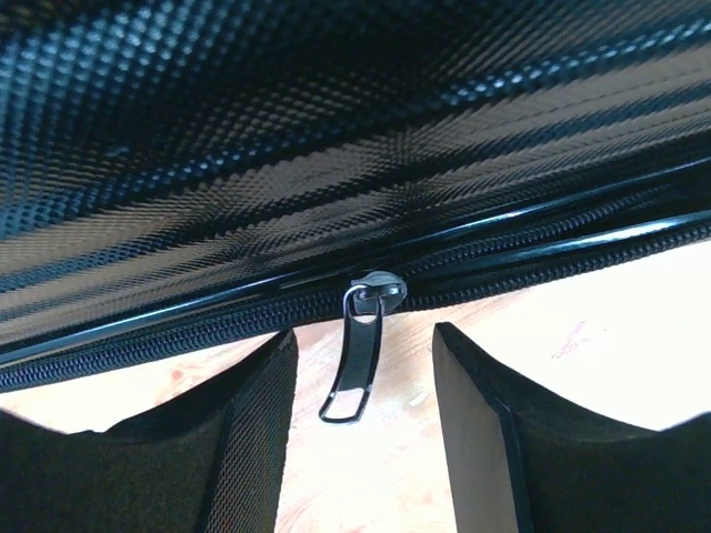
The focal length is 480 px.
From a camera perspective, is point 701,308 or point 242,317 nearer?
point 242,317

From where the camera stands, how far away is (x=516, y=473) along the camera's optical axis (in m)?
0.063

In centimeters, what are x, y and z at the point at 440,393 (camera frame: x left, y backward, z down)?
(-2.3, -13.0, 3.5)

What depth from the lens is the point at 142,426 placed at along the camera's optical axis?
68 mm

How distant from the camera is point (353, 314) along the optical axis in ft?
0.401

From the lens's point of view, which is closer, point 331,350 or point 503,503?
point 503,503

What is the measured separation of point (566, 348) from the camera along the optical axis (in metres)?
0.208

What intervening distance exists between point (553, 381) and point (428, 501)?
0.079 metres

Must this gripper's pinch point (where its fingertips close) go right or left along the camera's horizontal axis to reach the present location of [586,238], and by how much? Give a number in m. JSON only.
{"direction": "right", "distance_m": 0.057}

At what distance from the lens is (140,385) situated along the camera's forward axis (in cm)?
25.4

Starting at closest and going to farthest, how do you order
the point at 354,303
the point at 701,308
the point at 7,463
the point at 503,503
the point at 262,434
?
1. the point at 7,463
2. the point at 503,503
3. the point at 262,434
4. the point at 354,303
5. the point at 701,308

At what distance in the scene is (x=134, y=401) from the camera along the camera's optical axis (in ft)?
0.835

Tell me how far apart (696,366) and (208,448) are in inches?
8.19

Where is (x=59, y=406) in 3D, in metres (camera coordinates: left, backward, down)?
(0.163, -0.265, 0.078)

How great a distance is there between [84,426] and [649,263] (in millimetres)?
293

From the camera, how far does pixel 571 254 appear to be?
0.123m

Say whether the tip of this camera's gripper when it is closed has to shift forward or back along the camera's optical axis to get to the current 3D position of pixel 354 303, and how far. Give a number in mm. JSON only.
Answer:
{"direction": "back", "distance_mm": 27}

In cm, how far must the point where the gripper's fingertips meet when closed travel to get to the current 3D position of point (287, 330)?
2.6

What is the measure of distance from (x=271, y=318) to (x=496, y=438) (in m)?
0.076

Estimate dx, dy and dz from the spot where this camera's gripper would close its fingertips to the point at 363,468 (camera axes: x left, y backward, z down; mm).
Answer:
(-1, -75, 75)

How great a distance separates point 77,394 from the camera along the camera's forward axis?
0.862 feet

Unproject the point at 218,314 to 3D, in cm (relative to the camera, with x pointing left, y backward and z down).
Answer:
(3.8, -13.4, 1.3)

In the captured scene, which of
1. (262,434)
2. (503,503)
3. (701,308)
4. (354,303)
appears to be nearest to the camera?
(503,503)

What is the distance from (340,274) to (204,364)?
0.150 m

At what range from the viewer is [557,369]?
0.682ft

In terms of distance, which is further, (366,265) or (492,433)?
(366,265)

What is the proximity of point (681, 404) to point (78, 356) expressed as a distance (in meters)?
0.227
